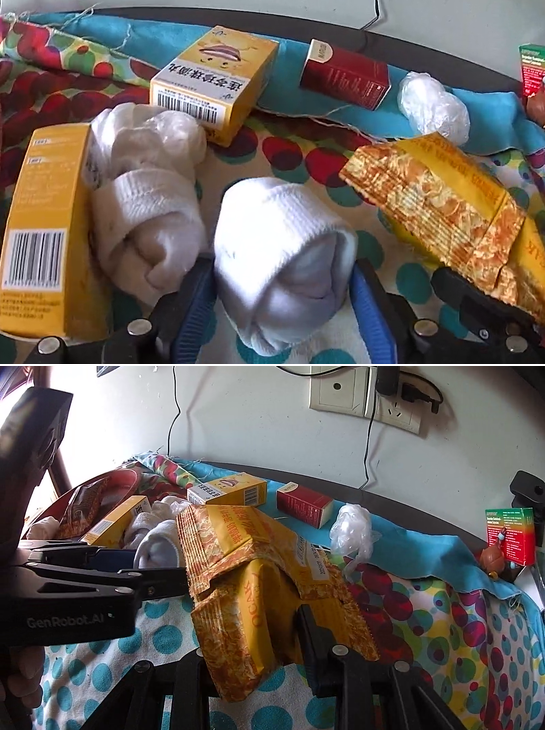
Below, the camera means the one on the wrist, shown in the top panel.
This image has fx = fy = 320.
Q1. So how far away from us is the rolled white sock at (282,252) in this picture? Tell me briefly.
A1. Along the camera's viewing axis, the rolled white sock at (282,252) is 9.5 cm out.

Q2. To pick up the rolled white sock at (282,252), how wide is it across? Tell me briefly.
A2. The rolled white sock at (282,252) measures 4.8 cm across.

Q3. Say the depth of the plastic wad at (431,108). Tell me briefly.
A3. The camera is separated from the plastic wad at (431,108) by 19.9 cm.

